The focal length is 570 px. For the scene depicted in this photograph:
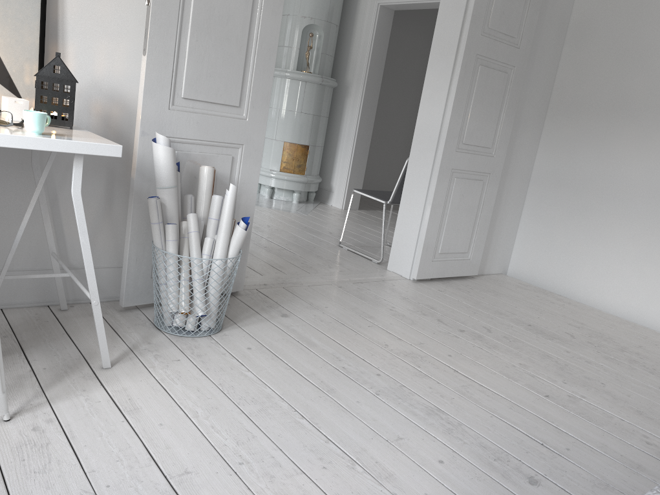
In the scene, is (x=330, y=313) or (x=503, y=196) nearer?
(x=330, y=313)

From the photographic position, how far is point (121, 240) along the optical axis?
256 centimetres

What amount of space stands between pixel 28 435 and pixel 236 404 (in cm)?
61

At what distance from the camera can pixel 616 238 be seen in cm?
390

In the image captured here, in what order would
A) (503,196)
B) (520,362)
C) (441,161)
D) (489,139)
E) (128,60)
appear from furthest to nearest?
(503,196)
(489,139)
(441,161)
(520,362)
(128,60)

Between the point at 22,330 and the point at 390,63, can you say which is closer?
the point at 22,330

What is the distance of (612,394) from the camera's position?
2.52 metres

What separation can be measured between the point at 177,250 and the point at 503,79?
253 centimetres

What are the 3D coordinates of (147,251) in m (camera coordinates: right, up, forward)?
(-0.79, -0.02, 2.49)

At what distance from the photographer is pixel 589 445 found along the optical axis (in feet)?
6.71

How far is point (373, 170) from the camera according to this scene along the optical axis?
751 cm

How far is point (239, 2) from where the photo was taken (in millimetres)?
2484

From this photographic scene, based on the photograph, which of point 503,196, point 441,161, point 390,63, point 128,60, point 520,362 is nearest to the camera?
point 128,60

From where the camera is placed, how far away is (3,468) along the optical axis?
4.66 feet

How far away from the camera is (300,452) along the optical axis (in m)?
1.70

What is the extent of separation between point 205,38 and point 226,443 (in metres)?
1.64

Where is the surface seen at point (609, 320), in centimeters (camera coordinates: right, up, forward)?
(180, -47, 370)

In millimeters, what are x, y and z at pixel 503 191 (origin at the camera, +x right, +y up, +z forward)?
(1284, 413, 4231)

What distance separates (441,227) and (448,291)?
43 centimetres

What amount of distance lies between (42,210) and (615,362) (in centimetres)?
278

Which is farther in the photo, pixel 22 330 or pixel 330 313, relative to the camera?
pixel 330 313

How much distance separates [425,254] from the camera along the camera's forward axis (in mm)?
3777

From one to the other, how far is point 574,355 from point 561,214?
5.09 feet
